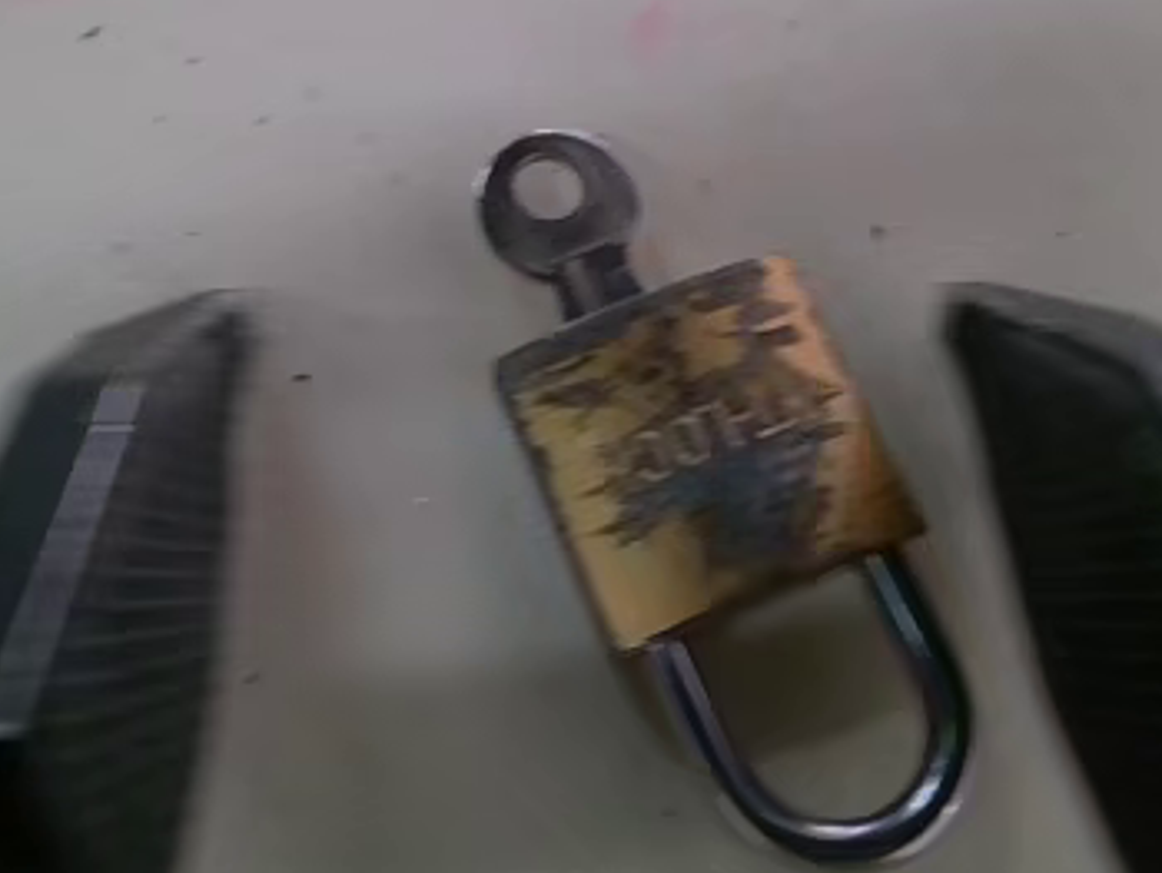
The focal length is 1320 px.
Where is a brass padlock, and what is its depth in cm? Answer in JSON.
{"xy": [692, 426], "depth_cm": 9.3}
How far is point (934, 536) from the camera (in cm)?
10.4
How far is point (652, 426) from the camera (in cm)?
9.3
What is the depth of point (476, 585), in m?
0.103
